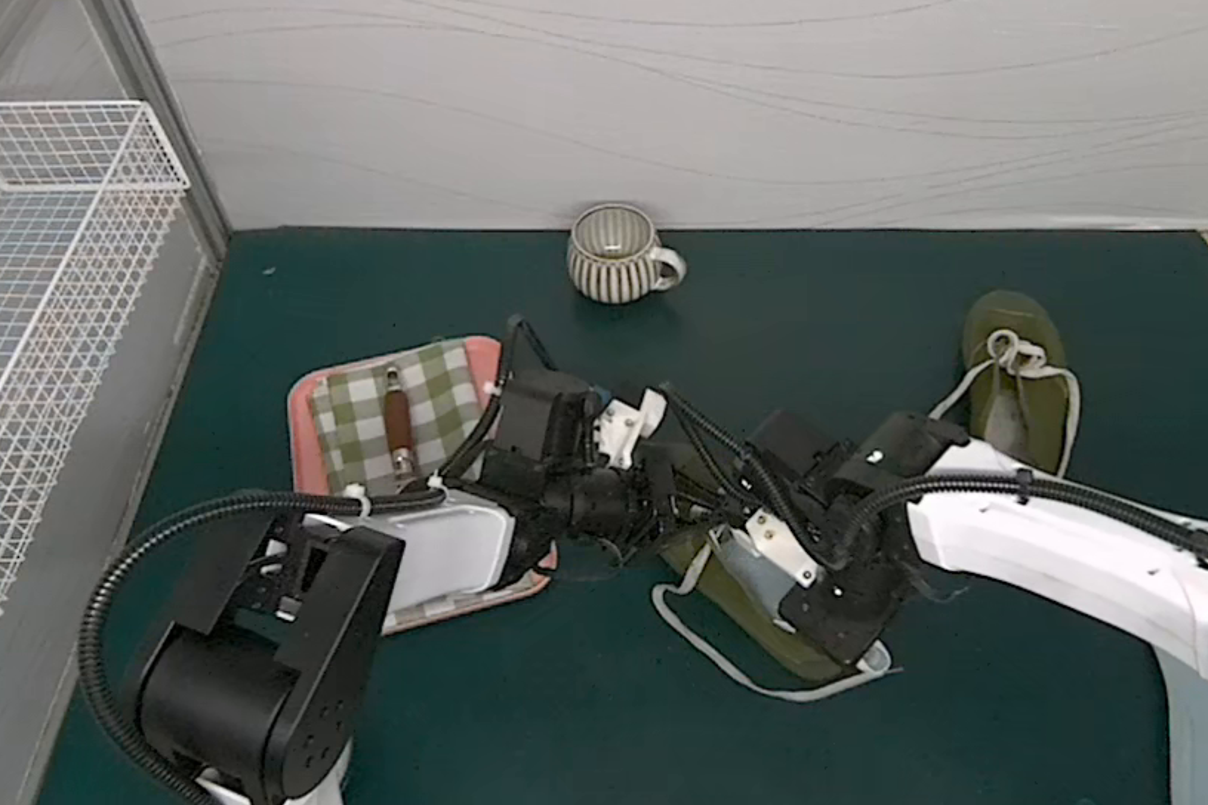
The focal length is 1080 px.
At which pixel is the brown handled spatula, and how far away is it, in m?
(396, 409), 1.062 m
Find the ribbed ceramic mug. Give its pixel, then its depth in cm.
(615, 253), 113.4 cm
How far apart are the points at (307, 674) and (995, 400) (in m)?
0.708
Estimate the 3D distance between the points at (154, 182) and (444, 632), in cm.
42.6
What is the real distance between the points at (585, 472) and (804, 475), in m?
0.215
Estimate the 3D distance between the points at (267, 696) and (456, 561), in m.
0.176
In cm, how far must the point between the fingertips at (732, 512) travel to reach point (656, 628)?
12.5
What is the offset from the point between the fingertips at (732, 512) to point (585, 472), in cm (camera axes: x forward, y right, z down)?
-6.8, -11.6, -4.2
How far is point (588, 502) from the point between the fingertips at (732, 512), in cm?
14.1
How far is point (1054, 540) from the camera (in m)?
0.552
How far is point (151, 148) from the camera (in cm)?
78.2
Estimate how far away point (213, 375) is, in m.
1.115
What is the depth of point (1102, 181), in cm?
120.4
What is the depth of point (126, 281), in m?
0.739
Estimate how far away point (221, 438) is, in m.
1.055
